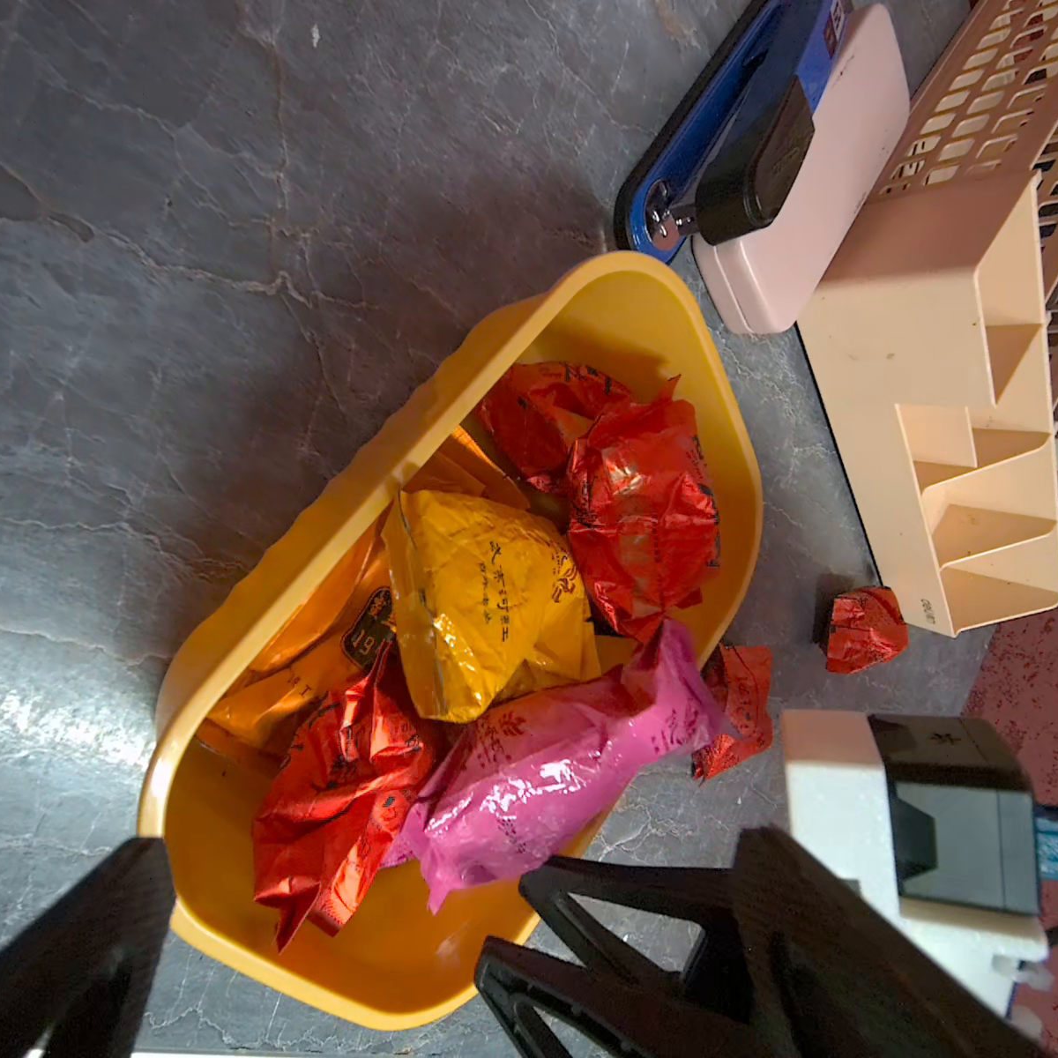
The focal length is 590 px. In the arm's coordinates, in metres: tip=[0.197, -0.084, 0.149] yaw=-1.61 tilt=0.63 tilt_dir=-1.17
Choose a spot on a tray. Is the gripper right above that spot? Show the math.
Tray: at (621, 275)
Spot straight below the gripper: (237, 601)
Gap right in the image ≈ 0.115 m
Gap up in the image ≈ 0.103 m
Image right, in the arm's axes = (cos(yaw), sin(yaw)) = (cos(-1.61), sin(-1.61)) = (-0.039, -0.999)
Image up, in the arm's axes = (-sin(yaw), cos(yaw)) = (0.999, -0.039)
Move = gap right * image right + gap up * image up = 0.115 * (-0.039, -0.999) + 0.103 * (0.999, -0.039) = (0.098, -0.119) m
Target = tip + move = (0.197, -0.084) + (0.098, -0.119) = (0.295, -0.203) m
Length of the move = sqrt(0.098^2 + (-0.119)^2) = 0.154 m
Lined up (within 0.02 m)? 0.154 >= 0.02, so no
